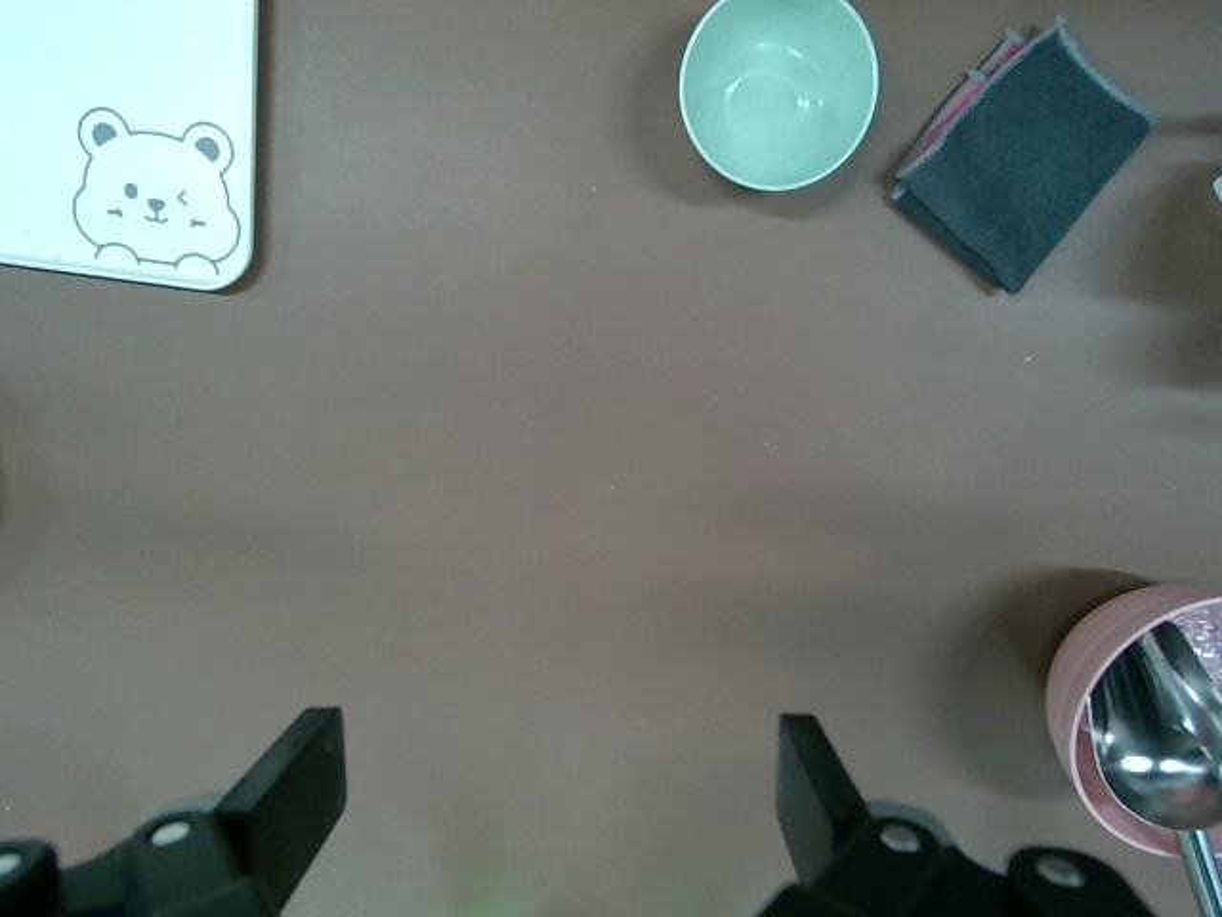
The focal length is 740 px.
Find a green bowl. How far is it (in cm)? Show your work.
Pixel: (778, 75)
Edge pixels: (680, 95), (877, 95)
Apparent size = 877 - 680 = 197 px
Actual size: about 11.9 cm
Distance from the camera = focal length * actual size / apparent size = 740 * 11.9 / 197 = 44.7 cm
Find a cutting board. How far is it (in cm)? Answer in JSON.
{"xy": [125, 94], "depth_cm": 49.3}
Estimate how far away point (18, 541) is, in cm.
56.7
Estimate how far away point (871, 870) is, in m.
0.098
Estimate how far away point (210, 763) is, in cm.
60.9
